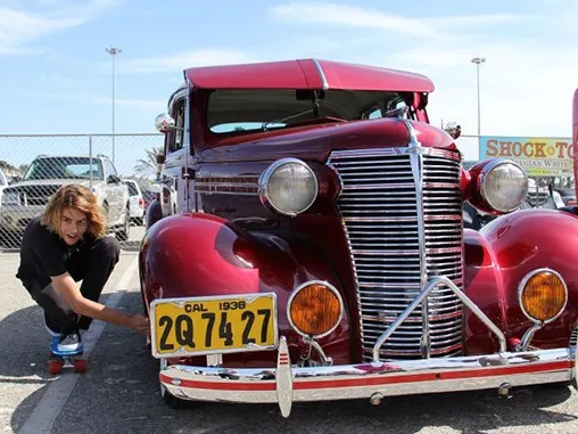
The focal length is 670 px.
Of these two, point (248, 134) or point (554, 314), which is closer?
point (554, 314)

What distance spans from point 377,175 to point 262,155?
79 centimetres

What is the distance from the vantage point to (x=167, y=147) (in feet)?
20.2

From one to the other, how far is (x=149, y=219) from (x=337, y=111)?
2.39 m

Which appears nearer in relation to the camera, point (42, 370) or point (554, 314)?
point (554, 314)

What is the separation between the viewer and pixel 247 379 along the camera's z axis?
273 cm

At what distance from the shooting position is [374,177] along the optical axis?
3.21 meters

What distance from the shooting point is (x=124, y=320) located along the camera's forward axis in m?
3.51

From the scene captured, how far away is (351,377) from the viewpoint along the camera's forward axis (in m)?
2.74

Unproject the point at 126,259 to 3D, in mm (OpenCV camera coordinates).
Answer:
(-2537, 658, 10440)

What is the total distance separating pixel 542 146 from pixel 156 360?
11993 millimetres

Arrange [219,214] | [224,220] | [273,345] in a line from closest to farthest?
[273,345] < [224,220] < [219,214]

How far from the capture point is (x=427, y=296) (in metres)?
3.09

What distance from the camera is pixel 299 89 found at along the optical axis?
183 inches

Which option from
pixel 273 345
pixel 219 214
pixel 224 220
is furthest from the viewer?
pixel 219 214

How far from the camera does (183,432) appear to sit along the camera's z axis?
3.13 m

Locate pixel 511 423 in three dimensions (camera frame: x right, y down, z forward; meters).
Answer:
(1.06, 0.98, 3.27)

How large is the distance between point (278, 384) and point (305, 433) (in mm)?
547

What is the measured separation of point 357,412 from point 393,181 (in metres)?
1.16

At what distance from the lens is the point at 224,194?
4.05 meters

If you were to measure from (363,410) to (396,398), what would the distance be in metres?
0.25

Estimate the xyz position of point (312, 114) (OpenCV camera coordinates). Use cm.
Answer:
(16, -71, 467)

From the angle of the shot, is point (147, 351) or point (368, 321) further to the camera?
point (147, 351)
